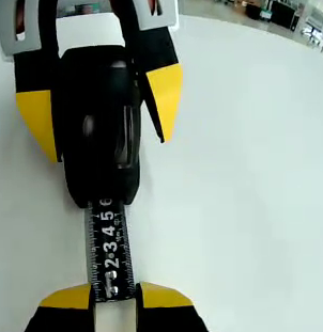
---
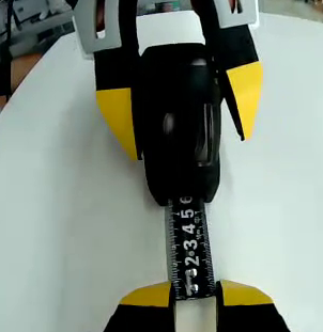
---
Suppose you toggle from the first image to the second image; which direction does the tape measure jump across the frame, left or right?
right
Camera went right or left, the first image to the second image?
left
